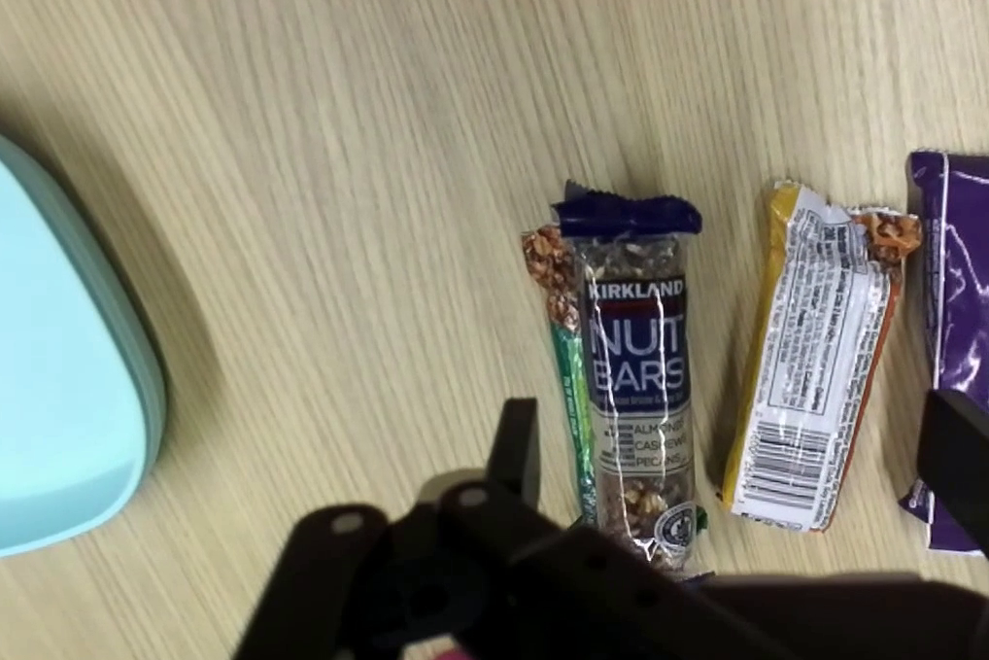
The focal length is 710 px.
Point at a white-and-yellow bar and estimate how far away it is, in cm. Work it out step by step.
Position in the image: (806, 359)
Endpoints: (760, 519), (847, 209)
Size in the image = sqrt((847 - 760)^2 + (519 - 209)^2) = 322 px
Real size: about 11.6 cm
Depth = focal length * real size / size in the image = 710 * 11.6 / 322 = 25.6 cm
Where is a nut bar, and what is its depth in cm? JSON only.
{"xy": [639, 351], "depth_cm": 23.2}
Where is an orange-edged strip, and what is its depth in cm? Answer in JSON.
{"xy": [889, 238], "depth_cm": 23.7}
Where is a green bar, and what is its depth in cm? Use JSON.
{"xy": [570, 378], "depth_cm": 26.0}
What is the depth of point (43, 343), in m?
0.302
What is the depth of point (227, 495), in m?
0.320
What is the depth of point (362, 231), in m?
0.271
